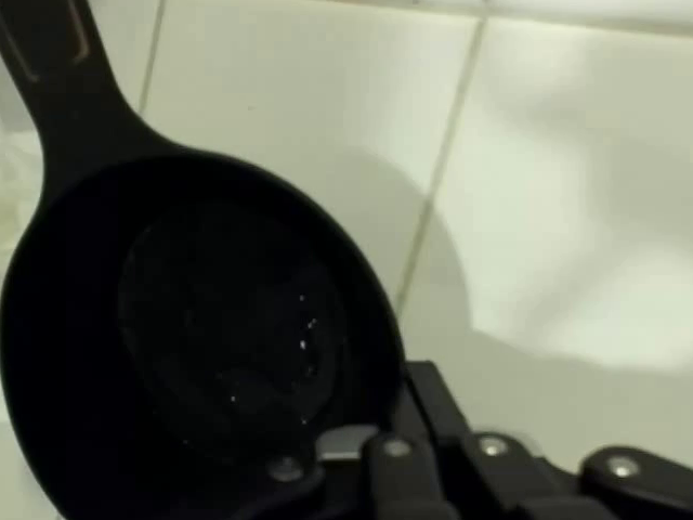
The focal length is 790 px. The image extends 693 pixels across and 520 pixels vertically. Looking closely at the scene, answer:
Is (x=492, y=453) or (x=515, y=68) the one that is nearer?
(x=492, y=453)

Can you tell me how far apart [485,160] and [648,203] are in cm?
3.8

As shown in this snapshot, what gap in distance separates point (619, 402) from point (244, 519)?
10.8 cm

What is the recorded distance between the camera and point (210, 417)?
0.196 m

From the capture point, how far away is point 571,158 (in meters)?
0.190

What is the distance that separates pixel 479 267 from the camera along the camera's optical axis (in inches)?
7.87

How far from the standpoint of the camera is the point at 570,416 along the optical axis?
18.8 centimetres

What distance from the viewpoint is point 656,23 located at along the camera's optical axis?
0.182m

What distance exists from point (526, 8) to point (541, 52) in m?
0.011

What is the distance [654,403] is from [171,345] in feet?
0.365

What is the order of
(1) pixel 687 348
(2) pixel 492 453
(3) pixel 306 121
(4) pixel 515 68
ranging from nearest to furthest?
(2) pixel 492 453 → (1) pixel 687 348 → (4) pixel 515 68 → (3) pixel 306 121

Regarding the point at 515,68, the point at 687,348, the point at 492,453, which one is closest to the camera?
the point at 492,453

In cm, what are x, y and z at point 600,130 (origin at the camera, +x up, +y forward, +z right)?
(2.8, 18.7, 5.6)

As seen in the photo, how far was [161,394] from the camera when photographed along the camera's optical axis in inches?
7.72

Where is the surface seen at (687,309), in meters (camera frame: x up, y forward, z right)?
(-0.011, 0.177, 0.071)

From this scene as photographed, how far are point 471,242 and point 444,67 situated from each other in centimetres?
4.4

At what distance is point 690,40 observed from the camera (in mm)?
178

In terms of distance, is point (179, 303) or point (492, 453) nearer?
point (492, 453)

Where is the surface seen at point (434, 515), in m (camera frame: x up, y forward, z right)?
(-0.033, 0.101, 0.011)

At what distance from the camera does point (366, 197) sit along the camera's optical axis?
0.217 meters

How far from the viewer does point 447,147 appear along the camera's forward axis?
0.205 metres

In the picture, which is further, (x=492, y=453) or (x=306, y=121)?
(x=306, y=121)

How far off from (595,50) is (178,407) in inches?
5.07
